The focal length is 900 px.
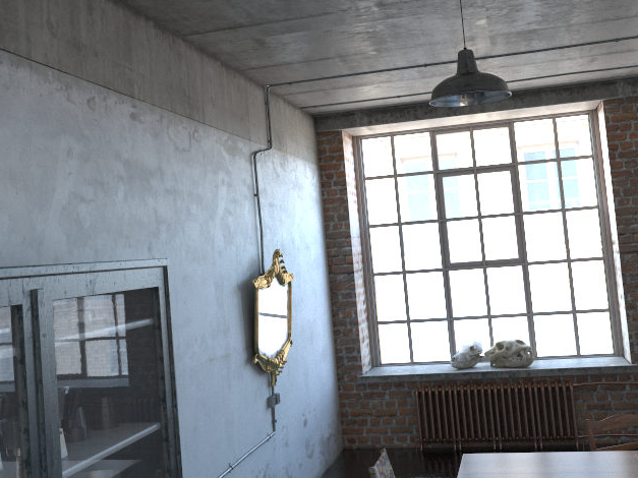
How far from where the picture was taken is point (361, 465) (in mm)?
9779

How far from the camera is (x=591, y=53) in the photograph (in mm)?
8337

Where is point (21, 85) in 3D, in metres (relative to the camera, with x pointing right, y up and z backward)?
(-1.40, 0.72, -4.15)

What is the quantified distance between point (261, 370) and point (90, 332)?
4.28 meters

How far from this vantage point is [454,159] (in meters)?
11.1

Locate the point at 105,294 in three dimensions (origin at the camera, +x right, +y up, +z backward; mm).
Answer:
(-858, -223, -3597)

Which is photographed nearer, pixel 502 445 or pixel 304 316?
pixel 304 316

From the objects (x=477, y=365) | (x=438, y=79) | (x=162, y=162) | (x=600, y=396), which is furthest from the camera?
(x=477, y=365)

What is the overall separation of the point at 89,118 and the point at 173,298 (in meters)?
1.48

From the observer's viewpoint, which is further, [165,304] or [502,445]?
[502,445]

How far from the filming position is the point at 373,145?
37.3 feet

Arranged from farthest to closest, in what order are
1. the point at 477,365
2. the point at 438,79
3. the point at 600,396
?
the point at 477,365
the point at 600,396
the point at 438,79

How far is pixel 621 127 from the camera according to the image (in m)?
10.00

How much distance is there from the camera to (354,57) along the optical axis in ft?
24.9

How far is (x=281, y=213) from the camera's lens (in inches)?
344

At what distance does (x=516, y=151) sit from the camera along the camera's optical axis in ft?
36.0

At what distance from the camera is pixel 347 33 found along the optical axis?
22.1ft

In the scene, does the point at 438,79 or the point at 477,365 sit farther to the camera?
the point at 477,365

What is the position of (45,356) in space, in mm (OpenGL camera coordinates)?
(-927, -398, -3034)

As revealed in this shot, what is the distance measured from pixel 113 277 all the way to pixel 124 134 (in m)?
1.83

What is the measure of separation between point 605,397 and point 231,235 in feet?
16.6

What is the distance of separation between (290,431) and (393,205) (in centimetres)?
381

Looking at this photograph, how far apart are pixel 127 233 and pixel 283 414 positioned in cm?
351
